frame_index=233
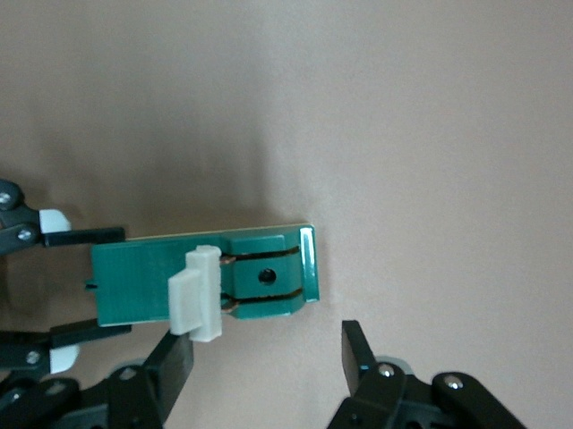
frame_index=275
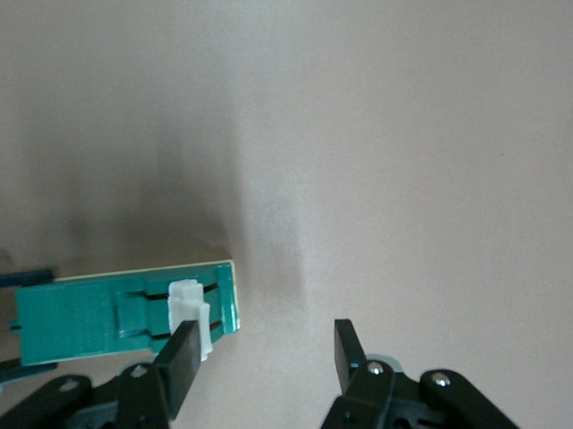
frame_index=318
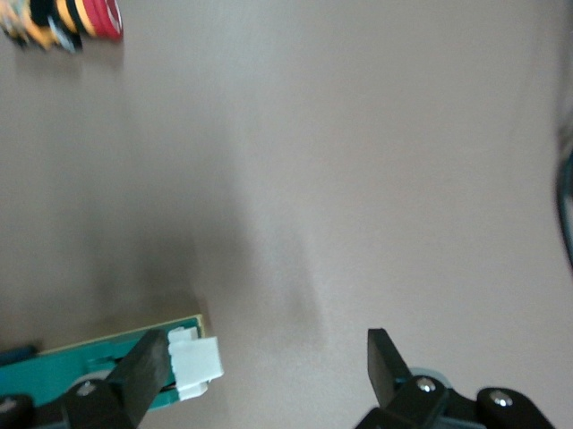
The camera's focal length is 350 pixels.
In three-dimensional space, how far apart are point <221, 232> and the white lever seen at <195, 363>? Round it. Approximately 10cm.
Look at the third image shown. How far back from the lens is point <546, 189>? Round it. Close to 31cm.
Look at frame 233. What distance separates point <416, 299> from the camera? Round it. I'd say 23cm.
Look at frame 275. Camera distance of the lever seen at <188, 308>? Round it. Depth: 15cm.
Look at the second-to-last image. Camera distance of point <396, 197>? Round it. Around 26cm.
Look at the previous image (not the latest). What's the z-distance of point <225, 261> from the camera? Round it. Maybe 24cm.
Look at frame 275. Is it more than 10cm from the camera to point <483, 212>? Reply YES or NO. YES
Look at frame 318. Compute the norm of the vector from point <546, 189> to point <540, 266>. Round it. Around 7cm, point to point.
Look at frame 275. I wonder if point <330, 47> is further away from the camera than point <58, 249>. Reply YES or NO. YES
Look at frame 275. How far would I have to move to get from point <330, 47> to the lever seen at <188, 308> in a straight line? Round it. Looks like 21cm.
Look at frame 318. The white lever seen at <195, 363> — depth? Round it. I'd say 20cm.
